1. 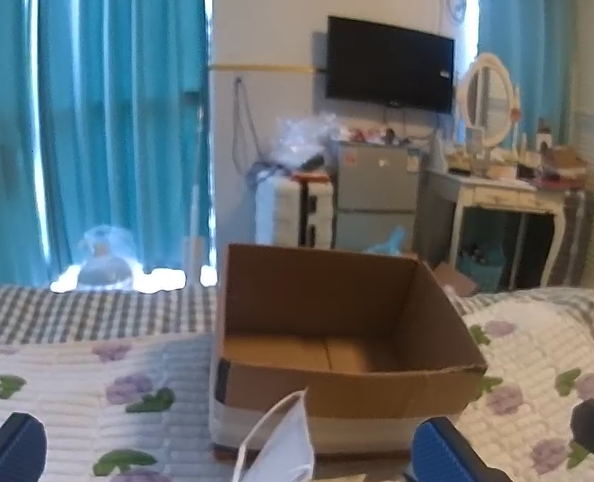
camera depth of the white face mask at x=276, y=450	0.8 feet
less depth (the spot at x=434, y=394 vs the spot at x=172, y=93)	the spot at x=434, y=394
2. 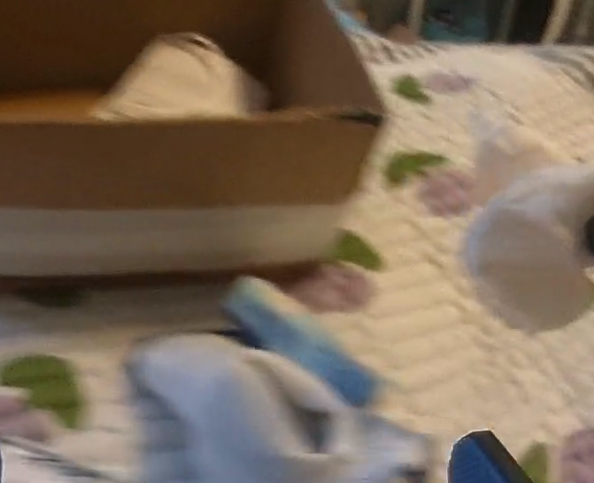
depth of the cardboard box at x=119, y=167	0.7 feet
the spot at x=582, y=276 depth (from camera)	0.5 feet
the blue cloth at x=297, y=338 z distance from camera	0.7 feet
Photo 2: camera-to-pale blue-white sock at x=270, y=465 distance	0.5 feet
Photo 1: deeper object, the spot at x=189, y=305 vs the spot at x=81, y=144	the spot at x=81, y=144
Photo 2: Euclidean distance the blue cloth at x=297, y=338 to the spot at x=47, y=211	0.4 feet
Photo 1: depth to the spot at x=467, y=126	7.4 feet
